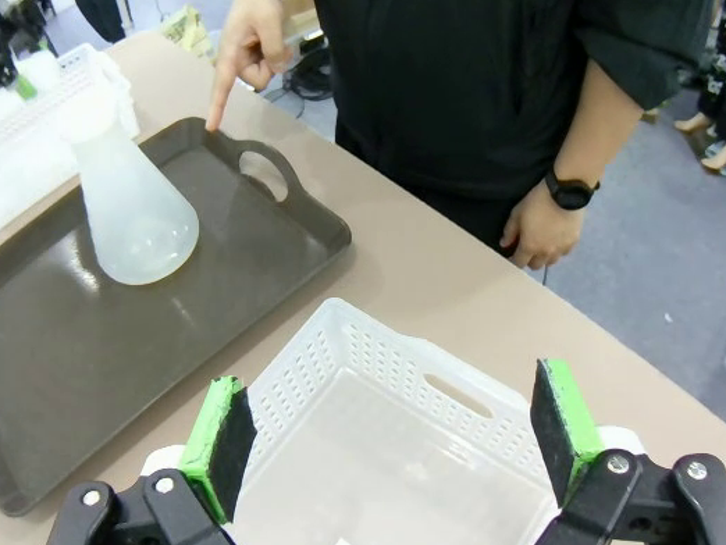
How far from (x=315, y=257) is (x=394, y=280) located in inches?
2.99

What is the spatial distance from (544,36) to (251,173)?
326 millimetres

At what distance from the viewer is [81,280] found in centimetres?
45.5

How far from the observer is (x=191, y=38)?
1.911 m

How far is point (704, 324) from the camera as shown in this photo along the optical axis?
1.378 m

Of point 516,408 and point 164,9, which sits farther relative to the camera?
point 164,9

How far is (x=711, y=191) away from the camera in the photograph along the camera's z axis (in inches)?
67.79

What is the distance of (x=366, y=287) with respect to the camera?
44.1 cm

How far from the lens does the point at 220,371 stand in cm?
39.6

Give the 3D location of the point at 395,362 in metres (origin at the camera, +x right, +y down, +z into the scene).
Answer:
(0.022, 0.061, 0.340)

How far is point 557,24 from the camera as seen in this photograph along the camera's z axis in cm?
39.3

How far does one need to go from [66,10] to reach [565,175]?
4.223 meters

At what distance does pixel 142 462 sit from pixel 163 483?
31.6 cm

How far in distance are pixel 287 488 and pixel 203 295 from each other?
0.190 meters

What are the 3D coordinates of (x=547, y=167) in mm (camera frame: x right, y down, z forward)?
(212, -121, 549)

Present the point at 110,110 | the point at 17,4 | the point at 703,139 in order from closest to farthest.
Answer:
the point at 110,110, the point at 17,4, the point at 703,139

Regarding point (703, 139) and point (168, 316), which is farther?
point (703, 139)

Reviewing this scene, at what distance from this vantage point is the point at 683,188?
1736 mm

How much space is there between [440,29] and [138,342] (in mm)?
393

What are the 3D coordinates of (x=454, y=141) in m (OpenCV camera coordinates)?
(0.098, -0.142, 0.526)

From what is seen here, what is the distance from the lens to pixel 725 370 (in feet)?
4.200

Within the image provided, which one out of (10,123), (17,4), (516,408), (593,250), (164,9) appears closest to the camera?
(516,408)
